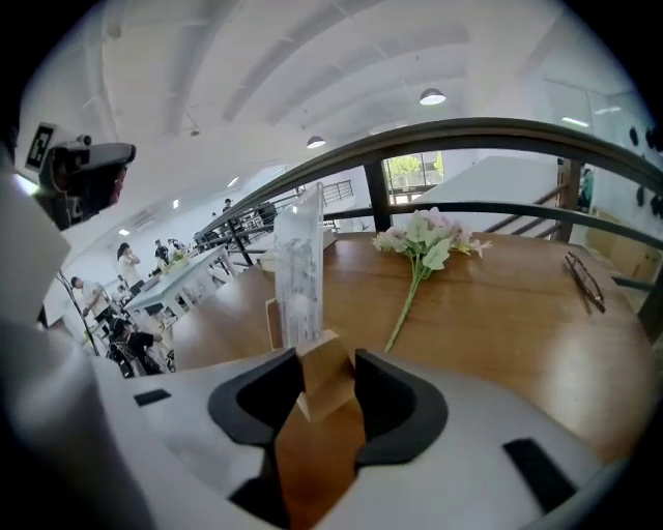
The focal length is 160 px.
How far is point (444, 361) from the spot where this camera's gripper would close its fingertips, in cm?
12.6

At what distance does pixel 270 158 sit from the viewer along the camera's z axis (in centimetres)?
422.9

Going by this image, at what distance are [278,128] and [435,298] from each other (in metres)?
6.040

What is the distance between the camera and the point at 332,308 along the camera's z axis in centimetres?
24.2

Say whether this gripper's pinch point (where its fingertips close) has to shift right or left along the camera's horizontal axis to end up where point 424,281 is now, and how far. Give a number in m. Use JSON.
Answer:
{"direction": "right", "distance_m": 0.157}

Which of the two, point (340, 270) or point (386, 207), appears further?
point (386, 207)

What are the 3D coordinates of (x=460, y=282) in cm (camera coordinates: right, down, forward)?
(19.9, 1.8, 20.0)

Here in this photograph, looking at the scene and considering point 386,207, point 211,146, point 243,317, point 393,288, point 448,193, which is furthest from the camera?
point 211,146

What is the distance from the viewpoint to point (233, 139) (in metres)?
3.232

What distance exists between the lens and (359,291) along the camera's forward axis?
0.259 meters

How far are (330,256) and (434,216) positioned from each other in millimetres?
261

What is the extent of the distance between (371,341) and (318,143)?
4801 millimetres

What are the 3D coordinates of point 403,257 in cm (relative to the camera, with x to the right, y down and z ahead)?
(15.2, -2.7, 30.9)

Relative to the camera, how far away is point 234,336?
9.50 inches

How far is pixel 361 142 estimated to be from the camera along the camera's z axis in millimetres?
394

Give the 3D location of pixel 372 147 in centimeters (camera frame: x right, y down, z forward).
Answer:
(12.2, -36.1, 38.3)

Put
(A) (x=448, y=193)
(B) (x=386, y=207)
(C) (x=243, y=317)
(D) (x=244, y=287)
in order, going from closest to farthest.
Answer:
1. (C) (x=243, y=317)
2. (D) (x=244, y=287)
3. (B) (x=386, y=207)
4. (A) (x=448, y=193)

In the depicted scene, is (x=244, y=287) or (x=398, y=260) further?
(x=244, y=287)

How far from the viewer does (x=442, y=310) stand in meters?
0.173

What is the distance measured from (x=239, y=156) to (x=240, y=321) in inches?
213.75

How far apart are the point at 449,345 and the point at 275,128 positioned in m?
6.051

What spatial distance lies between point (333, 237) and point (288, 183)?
37.2cm

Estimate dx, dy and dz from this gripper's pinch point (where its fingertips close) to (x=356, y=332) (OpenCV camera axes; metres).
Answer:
(0.040, 0.027, 0.083)

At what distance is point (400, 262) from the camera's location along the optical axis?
0.976 feet

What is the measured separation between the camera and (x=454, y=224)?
0.243 metres

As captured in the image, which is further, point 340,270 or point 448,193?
point 448,193

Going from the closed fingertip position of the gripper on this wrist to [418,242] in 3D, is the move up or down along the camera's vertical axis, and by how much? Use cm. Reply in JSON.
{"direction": "up", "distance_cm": 10.2}
